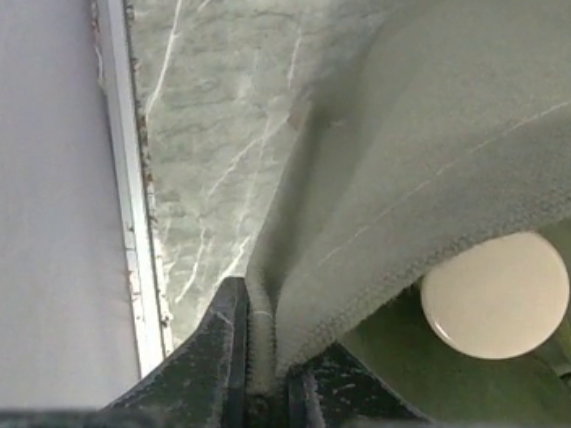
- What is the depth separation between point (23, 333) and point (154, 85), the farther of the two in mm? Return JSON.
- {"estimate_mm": 74}
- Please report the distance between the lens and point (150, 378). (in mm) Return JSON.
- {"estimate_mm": 89}
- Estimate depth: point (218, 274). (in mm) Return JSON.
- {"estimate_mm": 422}
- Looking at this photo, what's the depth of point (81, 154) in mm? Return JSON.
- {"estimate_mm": 397}
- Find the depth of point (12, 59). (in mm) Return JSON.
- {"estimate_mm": 320}
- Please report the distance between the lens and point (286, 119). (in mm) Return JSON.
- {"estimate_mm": 391}
